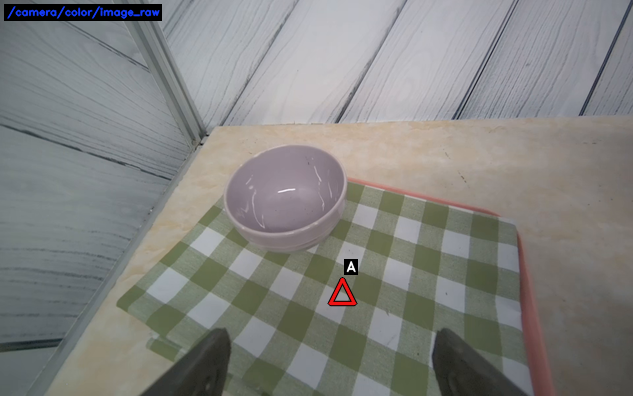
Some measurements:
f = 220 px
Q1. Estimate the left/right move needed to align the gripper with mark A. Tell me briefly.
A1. Roughly 1.6 centimeters to the right for mark A.

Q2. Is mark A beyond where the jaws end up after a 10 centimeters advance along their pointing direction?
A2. no

